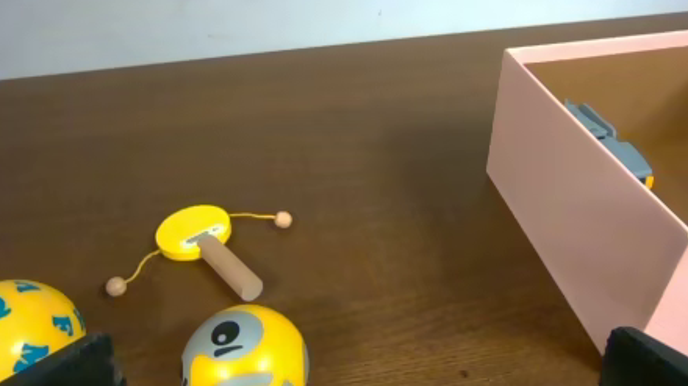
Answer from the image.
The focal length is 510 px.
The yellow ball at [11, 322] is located 20 centimetres from the end effector's fingertips.
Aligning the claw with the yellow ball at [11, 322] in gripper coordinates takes 16 centimetres left and 8 centimetres down.
